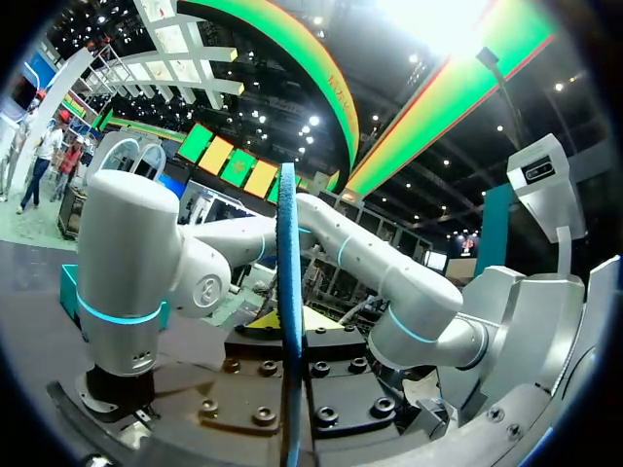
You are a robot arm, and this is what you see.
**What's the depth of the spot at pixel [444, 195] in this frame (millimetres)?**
5831 mm

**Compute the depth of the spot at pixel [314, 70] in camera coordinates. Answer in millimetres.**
3198 mm

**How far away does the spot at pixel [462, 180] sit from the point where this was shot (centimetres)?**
491.2 cm

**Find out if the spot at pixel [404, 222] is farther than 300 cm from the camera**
yes

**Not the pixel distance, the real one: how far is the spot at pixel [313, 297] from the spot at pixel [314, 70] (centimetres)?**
410.5 cm

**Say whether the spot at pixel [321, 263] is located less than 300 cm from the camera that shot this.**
yes

